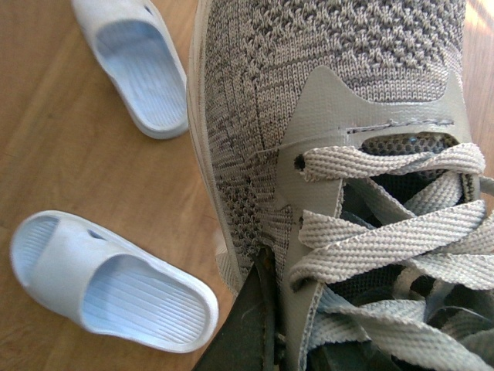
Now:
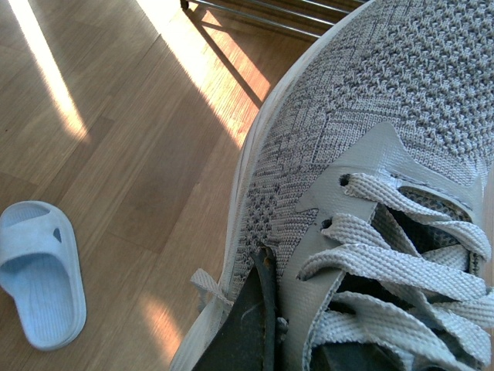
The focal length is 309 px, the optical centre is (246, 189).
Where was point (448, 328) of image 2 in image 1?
moved
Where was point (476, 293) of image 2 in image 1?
moved
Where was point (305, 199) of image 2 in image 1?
moved
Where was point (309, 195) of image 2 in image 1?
moved
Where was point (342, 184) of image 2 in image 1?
moved
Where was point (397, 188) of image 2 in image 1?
moved
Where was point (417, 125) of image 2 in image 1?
moved
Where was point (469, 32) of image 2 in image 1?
out of view
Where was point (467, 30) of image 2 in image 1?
out of view
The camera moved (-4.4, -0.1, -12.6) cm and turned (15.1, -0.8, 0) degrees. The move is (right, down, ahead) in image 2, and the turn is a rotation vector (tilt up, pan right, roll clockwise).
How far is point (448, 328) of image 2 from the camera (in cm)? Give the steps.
Same point in image 1: it moved, so can't triangulate
Depth by eye ≈ 6.7 cm
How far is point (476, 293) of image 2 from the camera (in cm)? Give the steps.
Same point in image 1: it moved, so can't triangulate
Depth by eye ≈ 7.1 cm
